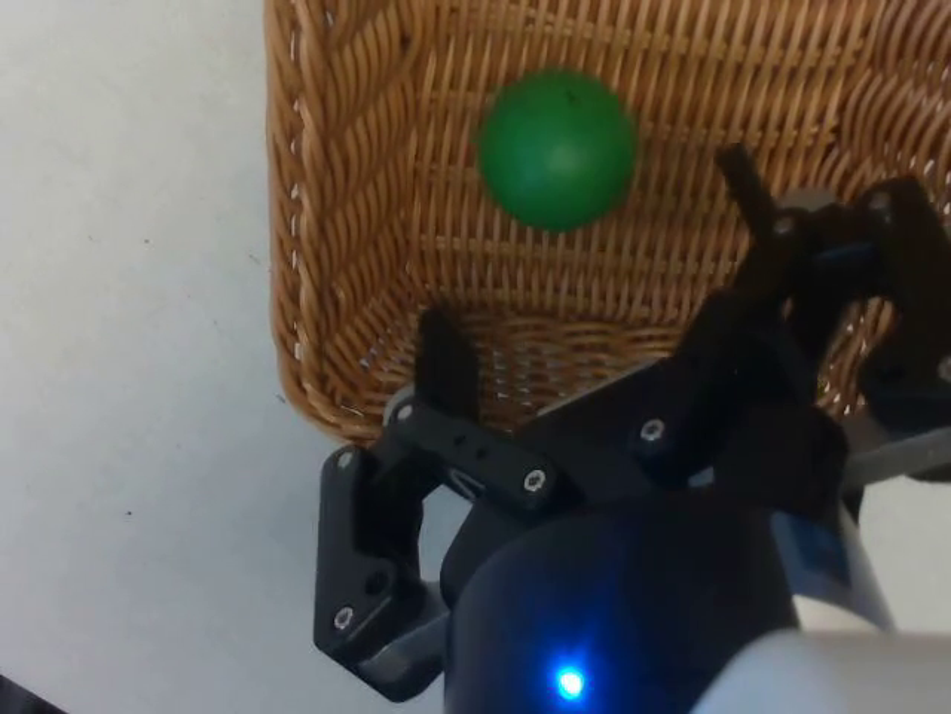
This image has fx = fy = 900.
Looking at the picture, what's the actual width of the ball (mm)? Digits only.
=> 46
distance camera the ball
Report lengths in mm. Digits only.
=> 250
